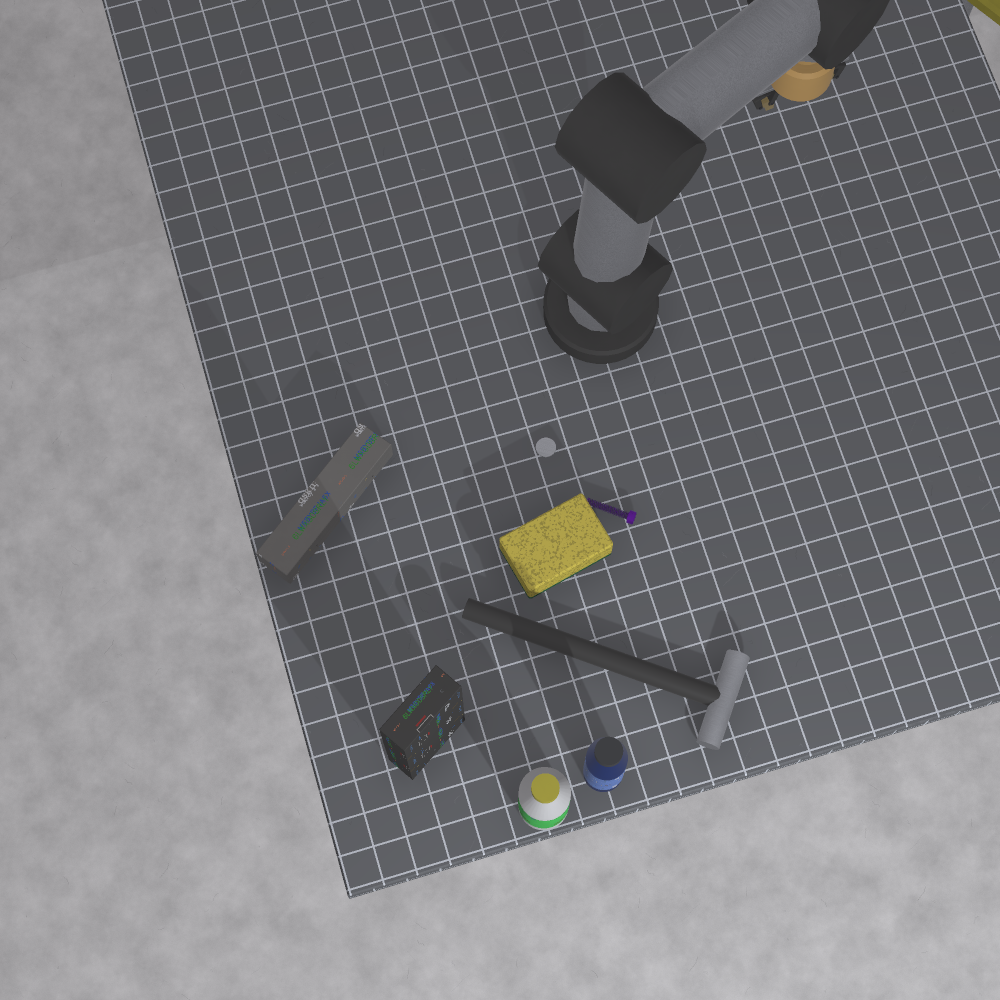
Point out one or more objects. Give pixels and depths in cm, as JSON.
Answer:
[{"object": "bottle", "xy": [544, 798], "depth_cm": 210.2}]

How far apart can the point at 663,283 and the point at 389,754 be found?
2.017ft

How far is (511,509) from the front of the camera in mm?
2323

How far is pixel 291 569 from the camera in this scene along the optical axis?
7.420 feet

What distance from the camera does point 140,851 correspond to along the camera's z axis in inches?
116.83

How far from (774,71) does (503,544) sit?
60.0cm

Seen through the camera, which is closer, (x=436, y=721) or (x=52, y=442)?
(x=436, y=721)

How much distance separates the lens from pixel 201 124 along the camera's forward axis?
8.104ft

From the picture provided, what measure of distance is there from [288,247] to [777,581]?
709mm

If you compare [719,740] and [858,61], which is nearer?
[719,740]

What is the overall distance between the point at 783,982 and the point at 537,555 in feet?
3.211

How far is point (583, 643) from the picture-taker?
225.0 cm

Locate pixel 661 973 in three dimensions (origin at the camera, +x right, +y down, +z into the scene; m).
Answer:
(0.235, 0.688, 2.914)

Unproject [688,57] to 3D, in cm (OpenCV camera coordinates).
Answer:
(19.2, -45.1, 204.6)

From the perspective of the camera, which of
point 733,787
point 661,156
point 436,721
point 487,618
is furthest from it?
point 733,787

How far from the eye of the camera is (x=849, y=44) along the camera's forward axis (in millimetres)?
2148

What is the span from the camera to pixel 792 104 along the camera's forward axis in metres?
2.476

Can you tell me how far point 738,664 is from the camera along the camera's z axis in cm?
224.1
